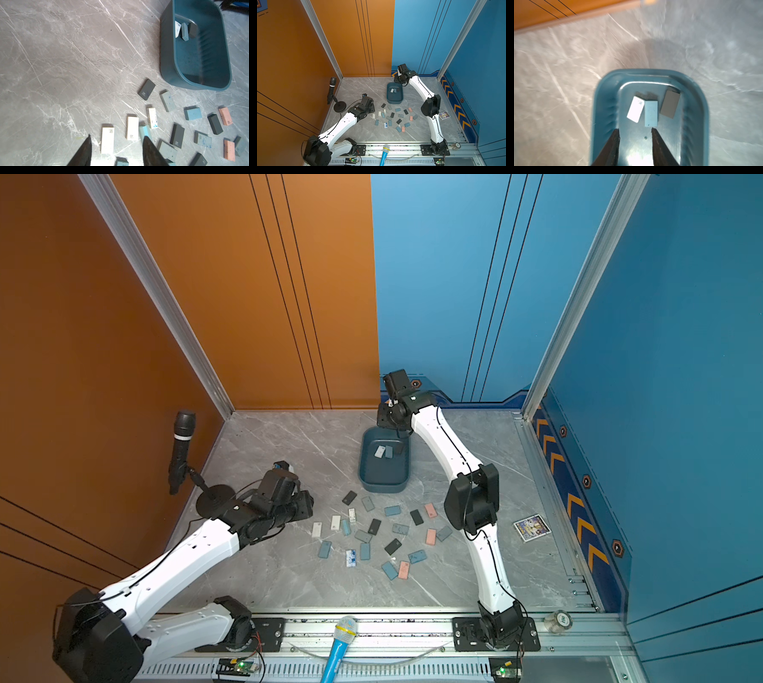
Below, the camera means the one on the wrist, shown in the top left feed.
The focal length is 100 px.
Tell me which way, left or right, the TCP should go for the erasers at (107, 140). left
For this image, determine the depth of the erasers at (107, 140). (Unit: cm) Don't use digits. twenty-one centimetres
